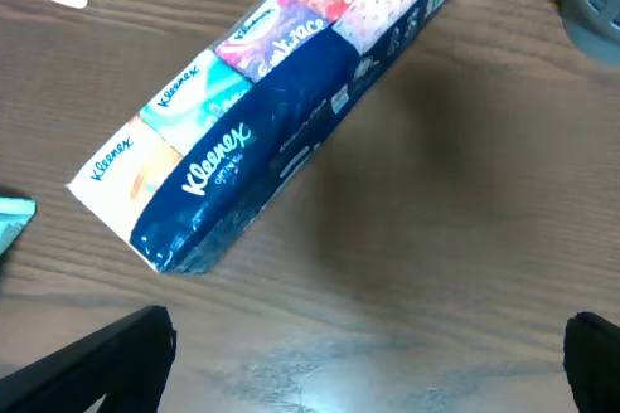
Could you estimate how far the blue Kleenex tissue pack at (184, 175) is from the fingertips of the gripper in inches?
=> 6.1 in.
